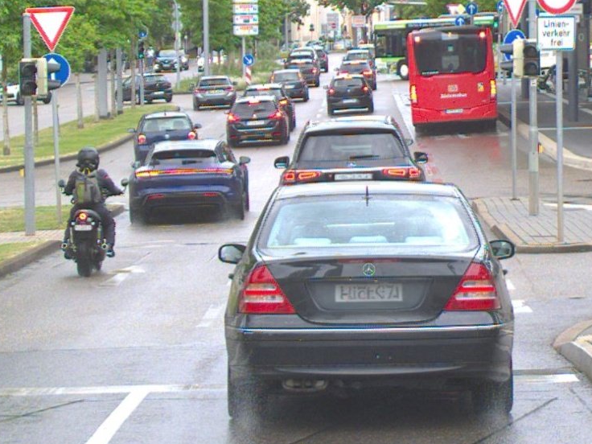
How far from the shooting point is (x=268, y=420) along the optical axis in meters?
15.6

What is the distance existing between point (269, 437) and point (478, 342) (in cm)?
131

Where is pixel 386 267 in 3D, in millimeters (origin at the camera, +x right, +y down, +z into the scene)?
(497, 246, 15094)

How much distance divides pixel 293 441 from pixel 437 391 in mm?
853

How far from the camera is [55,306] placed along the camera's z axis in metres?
28.0

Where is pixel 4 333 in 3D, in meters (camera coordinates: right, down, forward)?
(-2.60, 0.99, 24.60)

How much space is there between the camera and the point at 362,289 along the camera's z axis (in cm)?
1509

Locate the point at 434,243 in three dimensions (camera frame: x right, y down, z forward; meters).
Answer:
(0.79, 0.12, 15.64)

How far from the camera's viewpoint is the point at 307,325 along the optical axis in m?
15.0

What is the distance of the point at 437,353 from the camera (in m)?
15.0

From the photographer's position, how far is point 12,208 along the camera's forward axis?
50.0 meters

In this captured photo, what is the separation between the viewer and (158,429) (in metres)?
15.8

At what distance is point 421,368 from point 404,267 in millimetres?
566

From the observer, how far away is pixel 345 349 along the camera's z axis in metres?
15.0

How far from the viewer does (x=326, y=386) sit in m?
15.1
